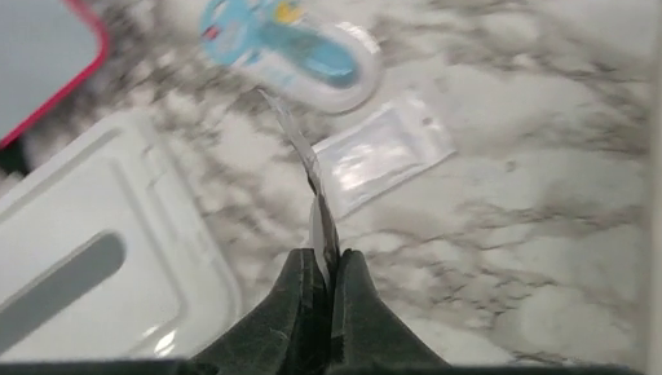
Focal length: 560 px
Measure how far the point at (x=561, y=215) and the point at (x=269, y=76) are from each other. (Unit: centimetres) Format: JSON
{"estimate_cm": 24}

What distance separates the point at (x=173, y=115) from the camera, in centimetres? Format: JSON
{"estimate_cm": 47}

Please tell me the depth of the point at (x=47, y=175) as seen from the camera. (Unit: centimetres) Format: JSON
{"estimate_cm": 47}

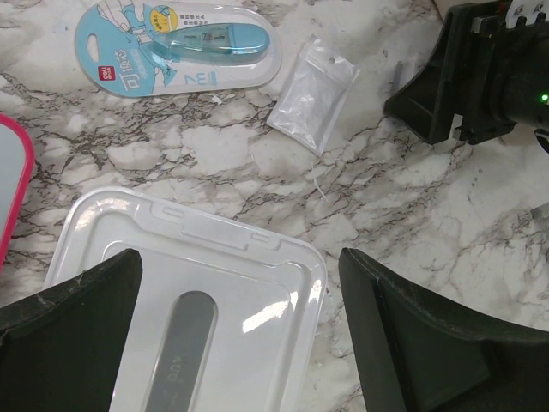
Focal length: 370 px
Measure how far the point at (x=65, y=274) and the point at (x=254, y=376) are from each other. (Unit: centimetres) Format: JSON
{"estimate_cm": 16}

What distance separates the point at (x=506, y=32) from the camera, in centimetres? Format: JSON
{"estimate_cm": 25}

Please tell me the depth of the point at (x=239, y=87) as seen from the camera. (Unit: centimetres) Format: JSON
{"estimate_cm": 32}

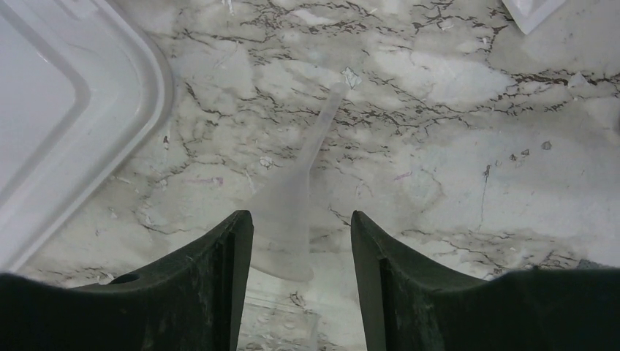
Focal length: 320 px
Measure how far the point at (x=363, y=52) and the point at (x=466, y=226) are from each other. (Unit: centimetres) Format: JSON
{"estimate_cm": 13}

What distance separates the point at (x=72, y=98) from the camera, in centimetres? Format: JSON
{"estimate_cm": 17}

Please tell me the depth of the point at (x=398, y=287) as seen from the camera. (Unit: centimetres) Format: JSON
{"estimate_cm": 7}

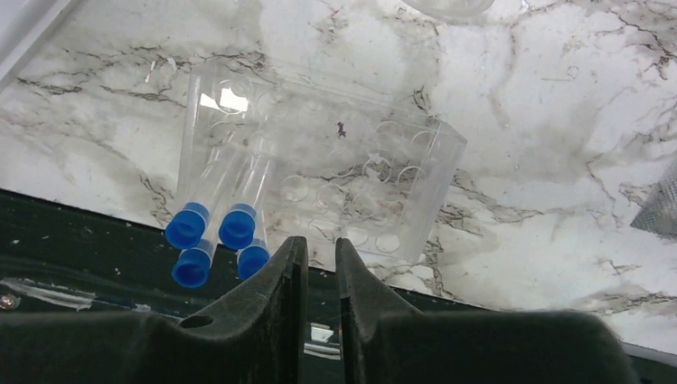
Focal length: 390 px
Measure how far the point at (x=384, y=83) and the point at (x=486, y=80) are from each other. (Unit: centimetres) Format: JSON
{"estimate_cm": 6}

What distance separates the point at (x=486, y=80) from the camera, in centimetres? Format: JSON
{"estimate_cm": 22}

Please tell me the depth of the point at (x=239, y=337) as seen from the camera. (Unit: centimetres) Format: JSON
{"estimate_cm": 6}

